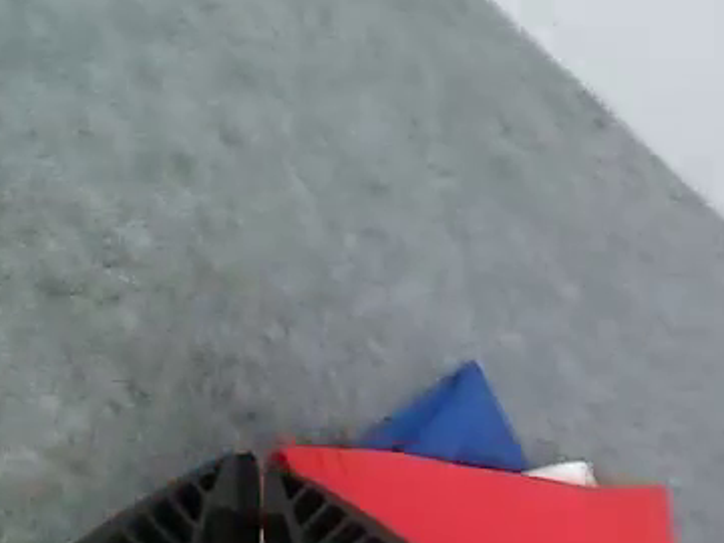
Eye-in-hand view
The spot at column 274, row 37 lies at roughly 36.4 centimeters from the camera.
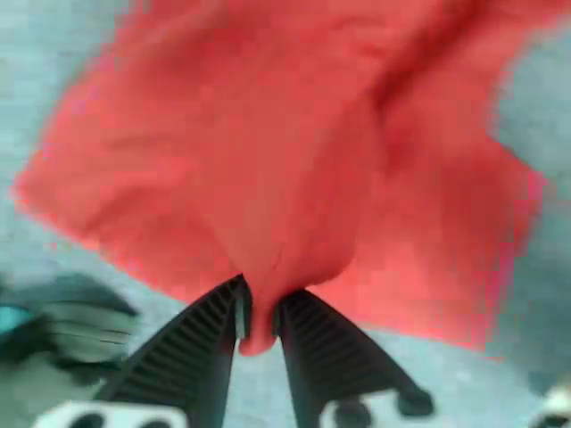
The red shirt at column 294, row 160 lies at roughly 18.7 centimeters from the camera.
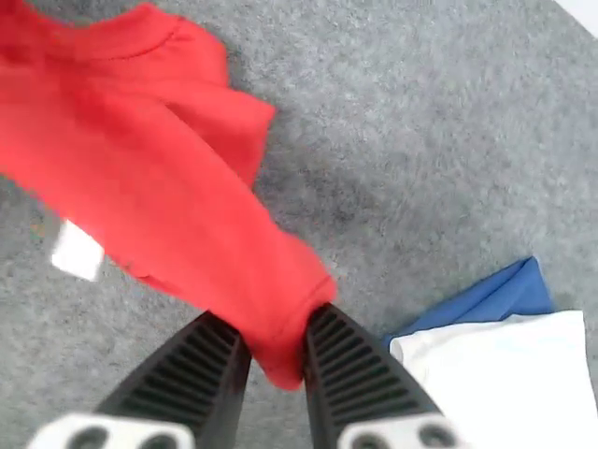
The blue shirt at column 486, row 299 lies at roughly 33.1 centimeters from the camera.
